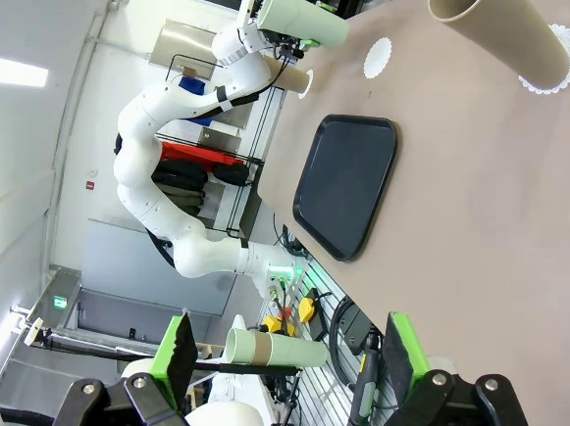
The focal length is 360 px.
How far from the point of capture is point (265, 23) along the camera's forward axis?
584mm

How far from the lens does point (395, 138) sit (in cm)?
55.3

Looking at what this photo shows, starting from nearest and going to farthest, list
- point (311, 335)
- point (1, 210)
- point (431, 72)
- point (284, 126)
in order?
1. point (431, 72)
2. point (311, 335)
3. point (284, 126)
4. point (1, 210)

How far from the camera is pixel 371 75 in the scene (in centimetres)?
68.0

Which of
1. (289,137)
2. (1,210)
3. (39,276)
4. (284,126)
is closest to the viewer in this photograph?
(289,137)

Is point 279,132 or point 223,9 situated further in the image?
point 223,9

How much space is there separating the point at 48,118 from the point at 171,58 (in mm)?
1673

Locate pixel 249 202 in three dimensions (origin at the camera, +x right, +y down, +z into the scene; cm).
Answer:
(-46.4, -14.3, 466.2)

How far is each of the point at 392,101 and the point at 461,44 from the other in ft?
0.564

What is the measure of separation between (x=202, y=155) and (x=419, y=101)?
12.463 ft

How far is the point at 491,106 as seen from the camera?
382 mm

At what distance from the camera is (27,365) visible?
254.5 centimetres

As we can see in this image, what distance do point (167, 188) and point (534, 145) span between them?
4.039 meters

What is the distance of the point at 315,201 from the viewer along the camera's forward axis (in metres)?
0.795

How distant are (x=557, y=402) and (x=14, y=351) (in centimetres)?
393.5

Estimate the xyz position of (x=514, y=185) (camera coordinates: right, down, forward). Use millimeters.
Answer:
(252, -32, 334)

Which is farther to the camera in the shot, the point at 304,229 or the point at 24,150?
the point at 24,150

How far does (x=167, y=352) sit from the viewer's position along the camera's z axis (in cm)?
11.3

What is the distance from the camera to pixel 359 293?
560 millimetres

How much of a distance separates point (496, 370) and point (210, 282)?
170.85 inches

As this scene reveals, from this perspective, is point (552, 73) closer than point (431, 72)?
Yes

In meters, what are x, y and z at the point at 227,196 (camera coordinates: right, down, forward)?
(-0.759, -0.221, 4.626)

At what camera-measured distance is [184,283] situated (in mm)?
4357
